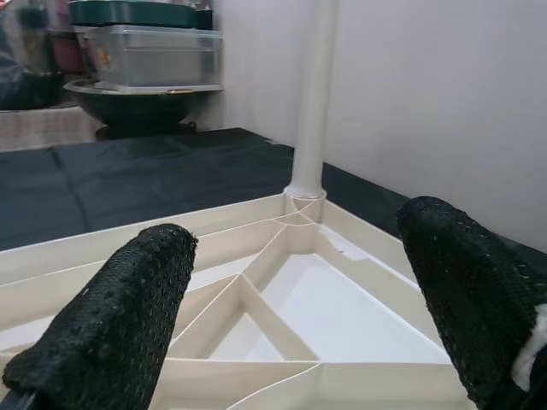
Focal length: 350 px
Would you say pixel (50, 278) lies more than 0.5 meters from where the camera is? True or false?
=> False
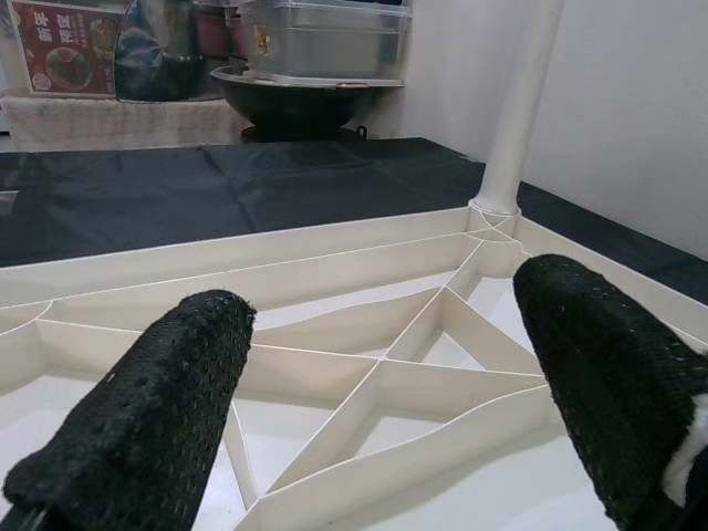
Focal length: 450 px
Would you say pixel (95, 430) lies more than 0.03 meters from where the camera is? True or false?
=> True
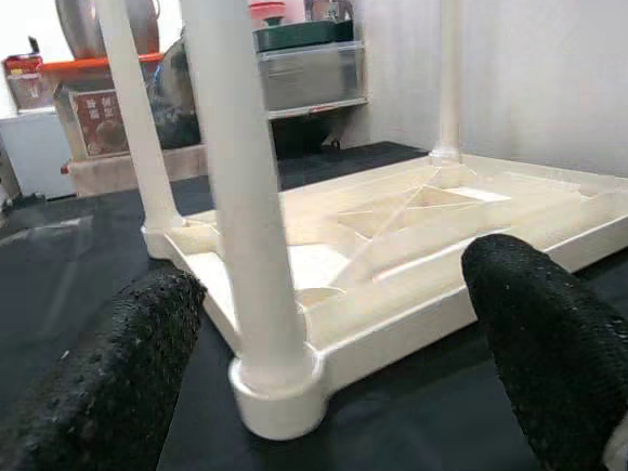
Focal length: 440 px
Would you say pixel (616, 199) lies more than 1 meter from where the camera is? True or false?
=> False
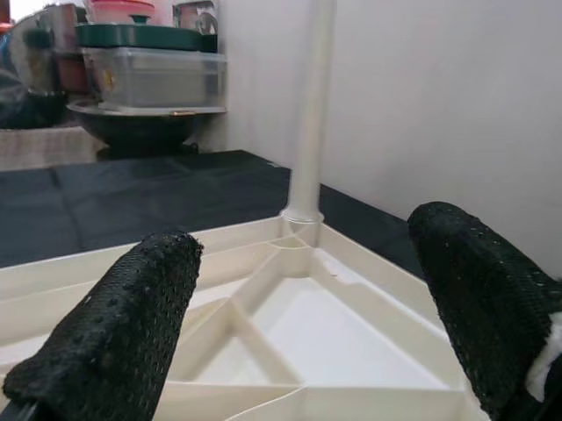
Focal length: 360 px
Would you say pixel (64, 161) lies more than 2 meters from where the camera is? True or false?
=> False
